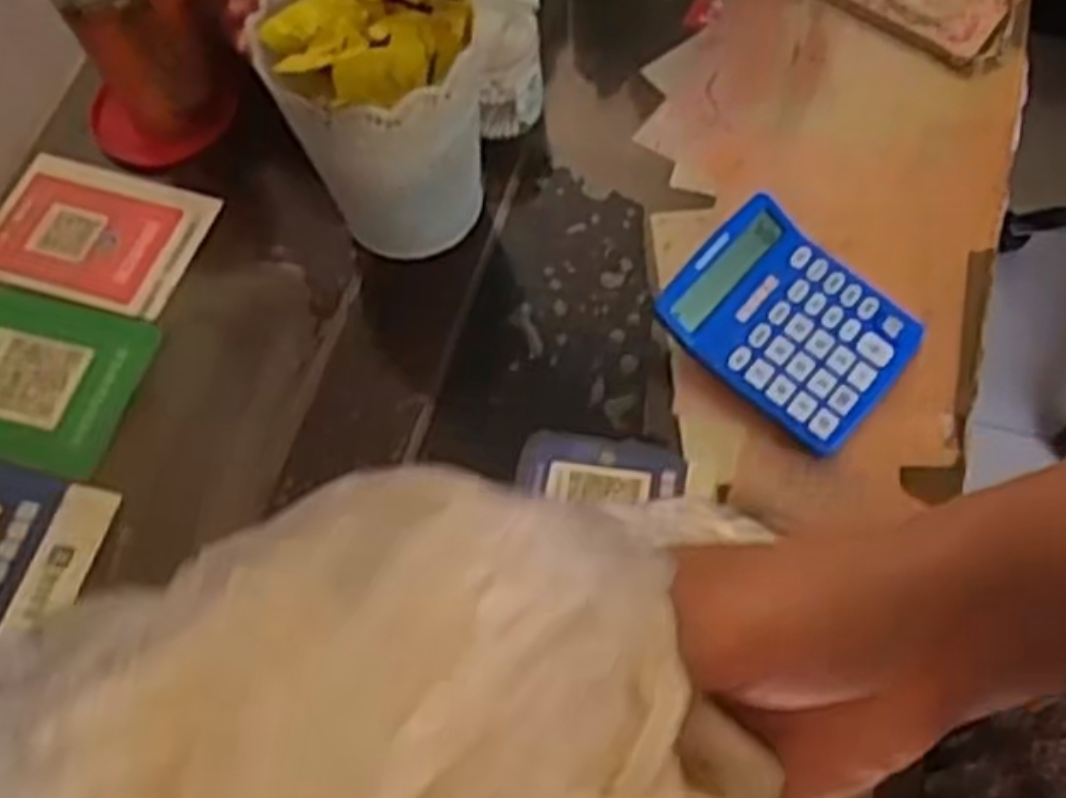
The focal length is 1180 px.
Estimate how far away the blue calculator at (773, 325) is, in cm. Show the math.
Endpoints: (695, 250), (879, 404)
True size ~ 15.3 cm
Apparent size = sqrt((879 - 695)**2 + (404 - 250)**2) = 240 px
Depth = focal length * true size / apparent size = 1180 * 15.3 / 240 = 75.2 cm
